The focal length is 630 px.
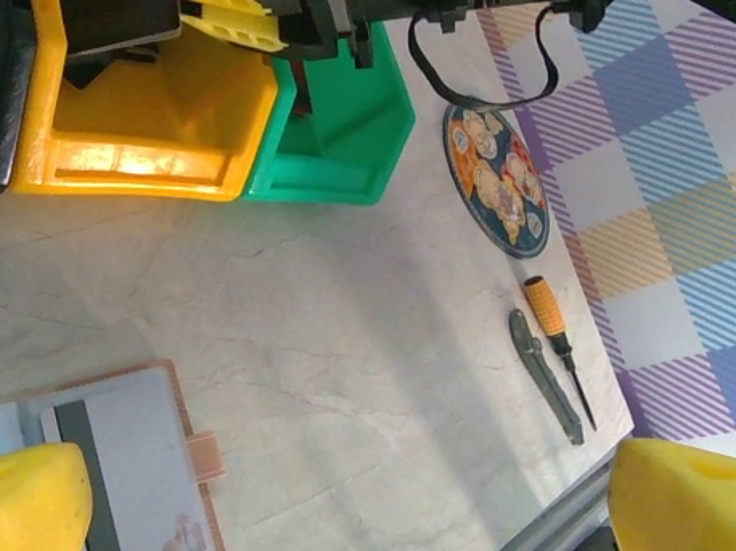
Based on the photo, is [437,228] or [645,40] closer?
[437,228]

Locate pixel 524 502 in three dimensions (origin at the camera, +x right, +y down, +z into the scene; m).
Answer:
(0.120, 0.174, 0.500)

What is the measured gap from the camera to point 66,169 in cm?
26.7

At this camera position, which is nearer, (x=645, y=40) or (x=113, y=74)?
(x=113, y=74)

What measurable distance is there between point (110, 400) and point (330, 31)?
189mm

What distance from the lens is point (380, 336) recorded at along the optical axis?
17.28 inches

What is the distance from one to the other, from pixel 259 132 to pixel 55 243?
11.4 centimetres

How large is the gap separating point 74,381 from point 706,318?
660 mm

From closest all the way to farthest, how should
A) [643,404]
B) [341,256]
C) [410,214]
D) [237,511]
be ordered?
[237,511]
[341,256]
[410,214]
[643,404]

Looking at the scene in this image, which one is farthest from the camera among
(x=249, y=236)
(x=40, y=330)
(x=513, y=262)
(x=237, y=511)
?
(x=513, y=262)

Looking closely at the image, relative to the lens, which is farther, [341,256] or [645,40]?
[645,40]

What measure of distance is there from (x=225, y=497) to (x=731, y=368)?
598 mm

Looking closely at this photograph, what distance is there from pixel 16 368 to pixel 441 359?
299 millimetres

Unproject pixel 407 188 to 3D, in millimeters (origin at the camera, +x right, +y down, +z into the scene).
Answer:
(32, -73, 524)

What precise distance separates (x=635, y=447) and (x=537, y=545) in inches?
17.72

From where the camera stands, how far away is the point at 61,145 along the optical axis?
0.257 meters

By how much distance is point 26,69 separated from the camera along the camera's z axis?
23.1 cm

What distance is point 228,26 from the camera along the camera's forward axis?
276mm

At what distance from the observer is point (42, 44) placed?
9.04 inches

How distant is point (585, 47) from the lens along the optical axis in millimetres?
765

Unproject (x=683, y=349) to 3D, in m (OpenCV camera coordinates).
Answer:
(0.354, 0.082, 0.725)

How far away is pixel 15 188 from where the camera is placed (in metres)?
0.254

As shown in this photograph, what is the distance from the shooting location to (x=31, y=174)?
0.253 meters
